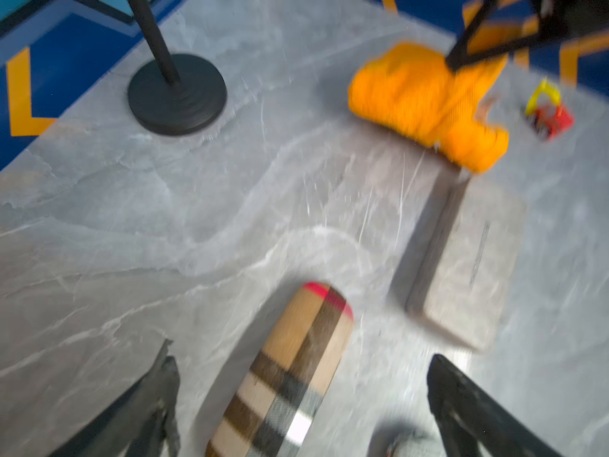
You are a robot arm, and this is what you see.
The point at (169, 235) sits 0.264 meters from the camera.
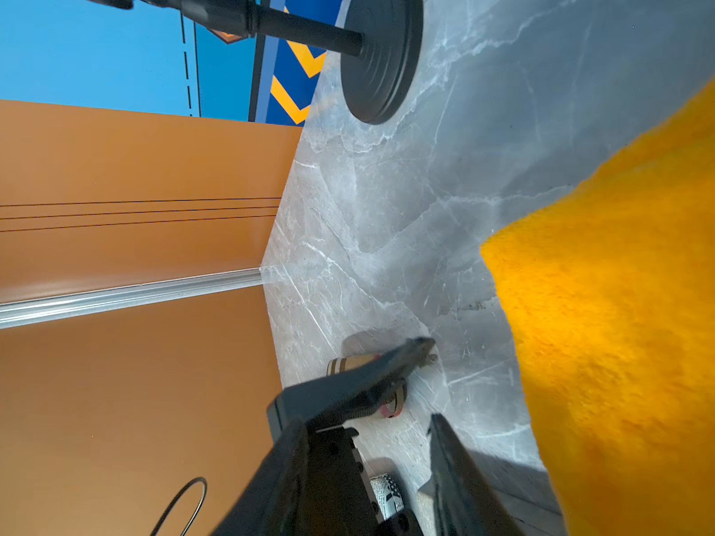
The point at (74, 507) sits 0.703 meters from the camera.
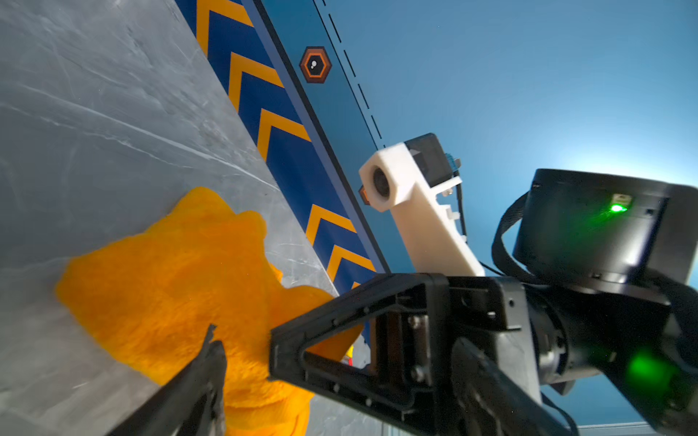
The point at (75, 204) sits 0.146 meters from the camera.
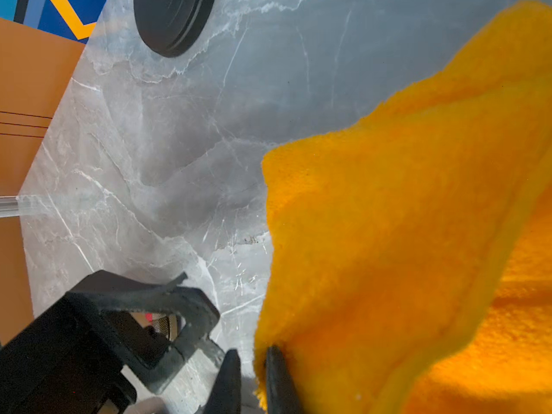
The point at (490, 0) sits 0.130 meters from the camera.
